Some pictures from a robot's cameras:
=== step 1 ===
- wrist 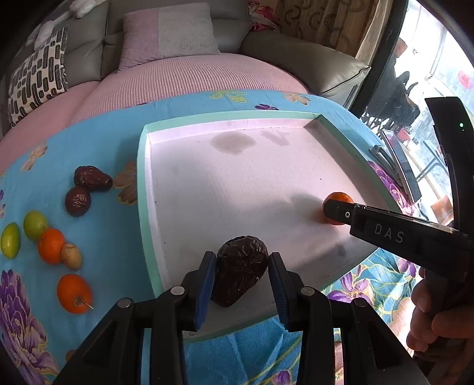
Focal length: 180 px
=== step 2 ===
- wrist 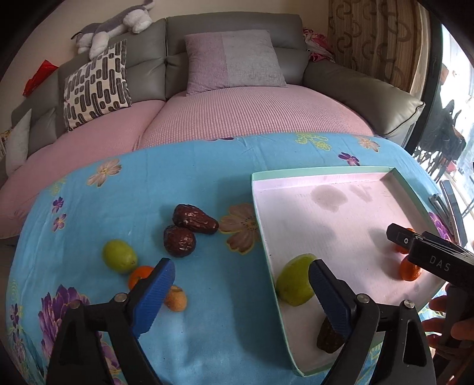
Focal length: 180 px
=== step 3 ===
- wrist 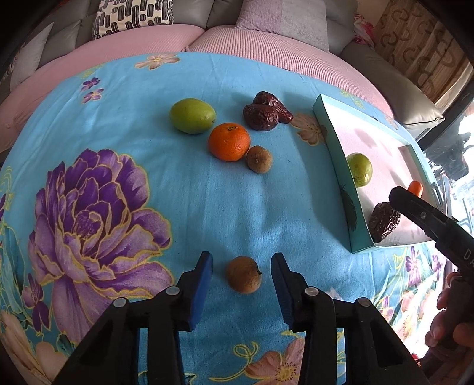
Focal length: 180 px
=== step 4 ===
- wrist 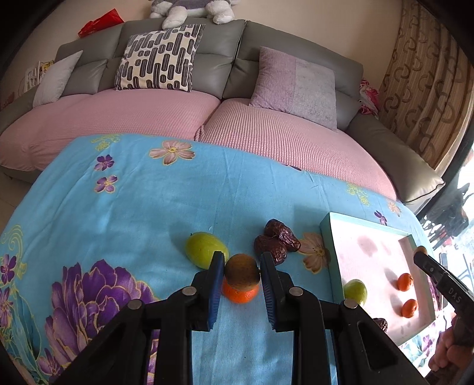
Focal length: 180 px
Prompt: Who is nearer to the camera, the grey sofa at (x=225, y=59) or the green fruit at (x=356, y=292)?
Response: The green fruit, by the look of it.

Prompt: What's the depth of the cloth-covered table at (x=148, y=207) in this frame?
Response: About 9.0 inches from the camera.

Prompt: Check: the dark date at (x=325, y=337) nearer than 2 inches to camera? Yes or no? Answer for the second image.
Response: No.

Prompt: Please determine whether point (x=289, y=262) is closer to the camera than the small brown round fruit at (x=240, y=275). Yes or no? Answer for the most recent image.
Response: No.

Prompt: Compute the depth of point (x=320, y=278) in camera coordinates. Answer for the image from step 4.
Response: Approximately 8.6 inches.

